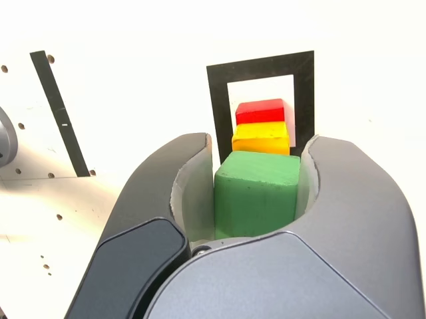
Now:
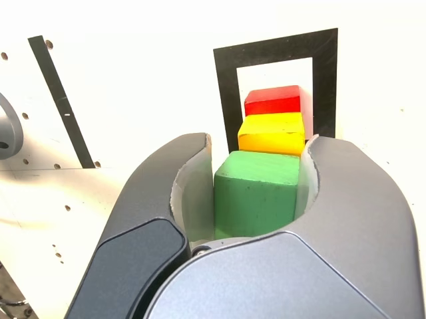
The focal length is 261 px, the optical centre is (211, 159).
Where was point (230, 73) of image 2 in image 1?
[221, 87]
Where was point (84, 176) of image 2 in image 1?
[78, 184]
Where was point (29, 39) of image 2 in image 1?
[31, 53]
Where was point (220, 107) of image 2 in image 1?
[212, 118]
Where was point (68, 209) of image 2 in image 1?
[60, 218]
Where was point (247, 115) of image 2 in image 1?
[238, 124]
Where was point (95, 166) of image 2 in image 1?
[90, 174]
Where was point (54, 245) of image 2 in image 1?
[42, 256]
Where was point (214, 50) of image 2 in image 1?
[207, 67]
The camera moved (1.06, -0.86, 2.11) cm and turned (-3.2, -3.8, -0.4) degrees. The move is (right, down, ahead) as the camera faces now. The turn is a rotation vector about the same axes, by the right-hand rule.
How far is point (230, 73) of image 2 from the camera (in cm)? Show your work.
Same point in image 1: (221, 87)
Lens distortion: small
With the camera's turn undone = (221, 87) rotated by (3.2, 3.8, 0.4) degrees = (239, 71)
Parallax in x = 239 - 230 = 9 px, too small to triangulate
Estimated depth ≈ 22.5 cm
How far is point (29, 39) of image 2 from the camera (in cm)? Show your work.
Same point in image 1: (31, 53)
Lens distortion: small
With the camera's turn undone = (31, 53) rotated by (3.2, 3.8, 0.4) degrees = (52, 39)
Parallax in x = 52 - 29 = 23 px
Pixels from centre = 52 - 211 = -159 px
Depth = (focal length * move right - pixels from centre * move ahead) / parallax = (261 * 1.06 - (-159) * 2.11) / 23 = (276.66 - (-335.49)) / 23 = 612.15 / 23 = 26.6 cm
